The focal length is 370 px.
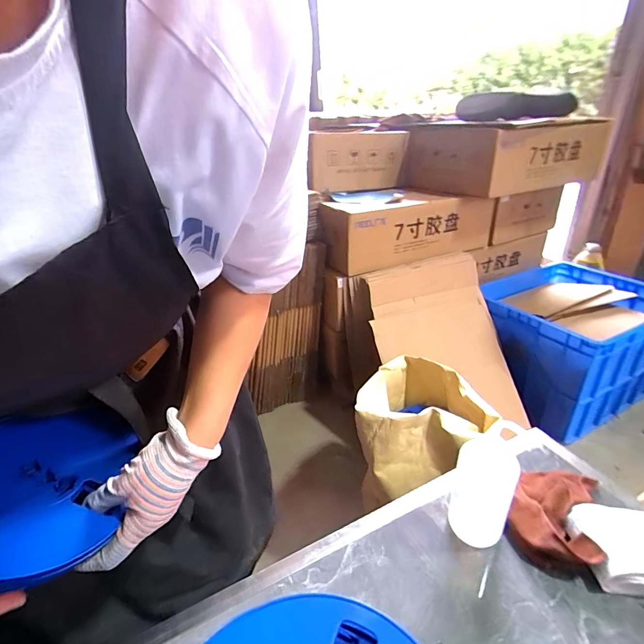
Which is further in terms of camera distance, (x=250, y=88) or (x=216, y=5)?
(x=250, y=88)

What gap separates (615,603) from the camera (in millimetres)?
430

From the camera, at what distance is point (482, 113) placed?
123.6 cm

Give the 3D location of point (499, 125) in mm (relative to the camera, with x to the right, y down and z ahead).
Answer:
(546, -604, 1134)

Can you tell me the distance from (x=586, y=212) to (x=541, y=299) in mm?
1020

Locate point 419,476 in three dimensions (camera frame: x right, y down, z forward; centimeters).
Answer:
(18.9, 30.1, 72.0)

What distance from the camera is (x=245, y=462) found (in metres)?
0.567

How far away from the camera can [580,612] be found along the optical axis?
42.1 centimetres

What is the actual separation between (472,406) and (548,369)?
51.0 cm

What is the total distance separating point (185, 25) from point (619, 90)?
2.336 m

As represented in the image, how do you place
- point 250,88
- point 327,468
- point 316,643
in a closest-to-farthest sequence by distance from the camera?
point 250,88 → point 316,643 → point 327,468

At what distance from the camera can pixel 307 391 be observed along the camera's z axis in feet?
4.589

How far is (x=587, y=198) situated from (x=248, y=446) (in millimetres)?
2332

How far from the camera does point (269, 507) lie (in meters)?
0.615

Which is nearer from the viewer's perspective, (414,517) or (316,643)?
(316,643)

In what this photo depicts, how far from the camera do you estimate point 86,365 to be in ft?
0.857

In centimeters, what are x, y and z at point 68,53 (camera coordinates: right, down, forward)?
(-10.6, -11.2, 15.4)

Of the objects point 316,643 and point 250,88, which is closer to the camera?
point 250,88

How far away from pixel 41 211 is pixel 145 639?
0.499 m

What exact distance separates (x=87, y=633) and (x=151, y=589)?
73 mm

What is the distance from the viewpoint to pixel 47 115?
0.518 feet

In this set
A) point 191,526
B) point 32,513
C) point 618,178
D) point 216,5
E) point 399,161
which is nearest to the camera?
point 216,5

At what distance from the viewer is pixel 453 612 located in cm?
43.9
